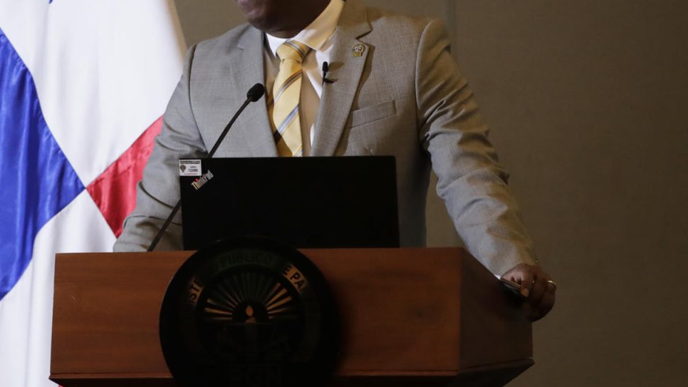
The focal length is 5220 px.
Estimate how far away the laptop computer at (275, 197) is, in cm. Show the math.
Opposite edges: (180, 205), (398, 203)
Physical size ≈ 34.5 cm
Apparent size = √((398 - 180)² + (205 - 203)²) = 218 px
Depth = focal length · physical size / apparent size = 5220 · 34.5 / 218 = 826.1 cm
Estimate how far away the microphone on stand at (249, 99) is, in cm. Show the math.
Opposite edges: (262, 84), (146, 248)
Physical size ≈ 33.0 cm
Apparent size = √((262 - 146)² + (248 - 84)²) = 201 px
Depth = focal length · physical size / apparent size = 5220 · 33.0 / 201 = 857.0 cm
